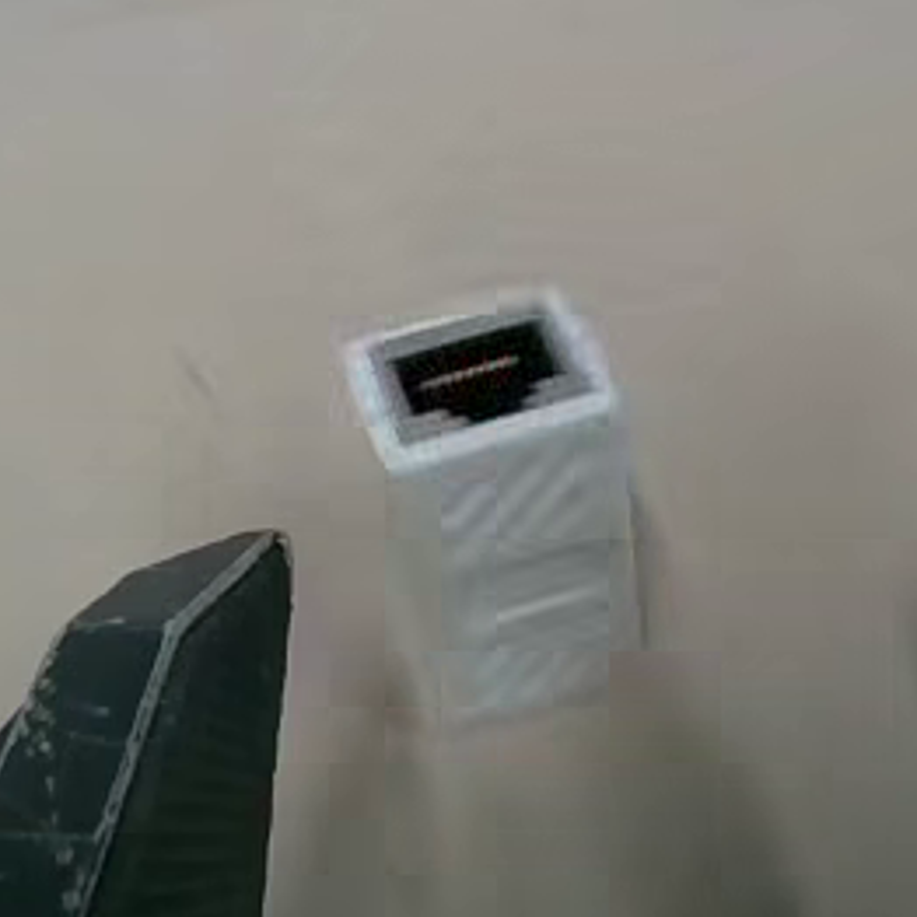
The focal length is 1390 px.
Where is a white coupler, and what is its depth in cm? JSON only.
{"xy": [498, 516], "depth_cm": 10.8}
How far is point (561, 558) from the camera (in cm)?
11.3
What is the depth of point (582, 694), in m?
0.12
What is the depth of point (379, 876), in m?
0.11
